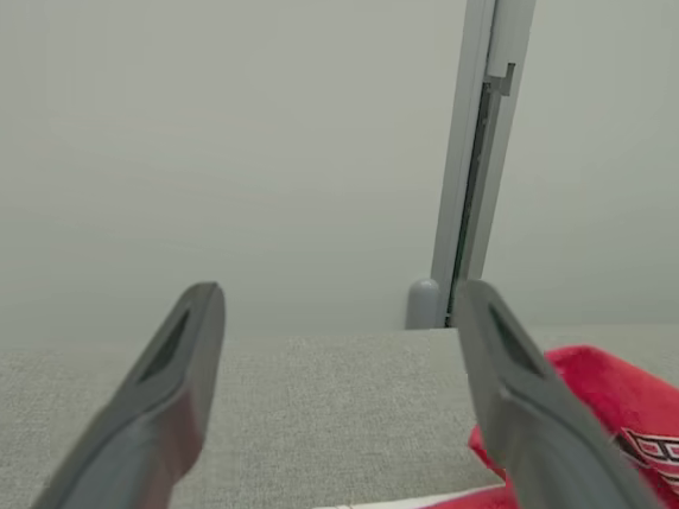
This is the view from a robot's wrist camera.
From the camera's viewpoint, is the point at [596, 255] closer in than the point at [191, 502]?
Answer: No.
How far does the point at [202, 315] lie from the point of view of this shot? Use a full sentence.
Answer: The estimated depth of the point at [202, 315] from the camera is 93 mm.
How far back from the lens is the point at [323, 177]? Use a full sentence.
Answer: The range from the camera to the point at [323, 177] is 656 mm.
